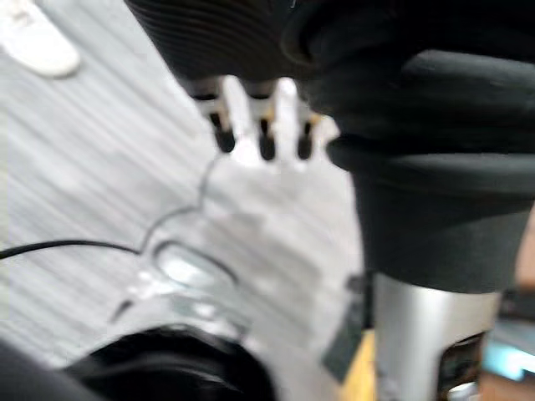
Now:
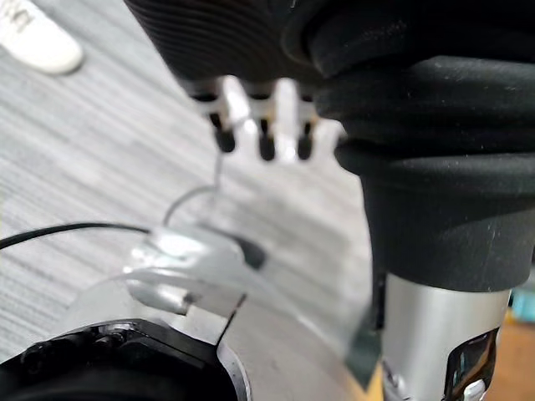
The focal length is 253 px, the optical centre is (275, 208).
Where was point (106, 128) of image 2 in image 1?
[92, 135]
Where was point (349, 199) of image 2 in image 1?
[326, 231]
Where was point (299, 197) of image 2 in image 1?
[278, 225]
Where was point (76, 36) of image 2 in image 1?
[75, 43]
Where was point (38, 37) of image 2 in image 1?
[36, 39]
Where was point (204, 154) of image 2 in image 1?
[188, 172]
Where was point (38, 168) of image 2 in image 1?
[13, 167]
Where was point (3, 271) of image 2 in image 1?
out of view
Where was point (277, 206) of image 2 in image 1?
[255, 232]
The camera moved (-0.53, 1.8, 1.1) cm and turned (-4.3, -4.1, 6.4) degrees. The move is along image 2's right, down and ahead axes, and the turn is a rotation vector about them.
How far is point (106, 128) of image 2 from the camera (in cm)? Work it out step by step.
Same point in image 1: (92, 135)
Lens distortion: small
With the camera's turn undone = (92, 135) rotated by (4.3, 4.1, -6.4) degrees = (107, 138)
Parallax in y = 138 - 128 = 10 px
Pixels from centre = 138 - 208 = -70 px
Depth = (focal length × move down - pixels from centre × move ahead) / parallax = (253 × 1.8 - (-70) × 1.1) / 10 = (455.4 - (-77)) / 10 = 532.4 / 10 = 53.2 cm
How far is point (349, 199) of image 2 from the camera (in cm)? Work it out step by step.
Same point in image 1: (326, 231)
Lens distortion: small
With the camera's turn undone = (326, 231) rotated by (4.3, 4.1, -6.4) degrees = (346, 205)
Parallax in y = 205 - 199 = 6 px, too small to triangulate
Depth ≈ 66.0 cm
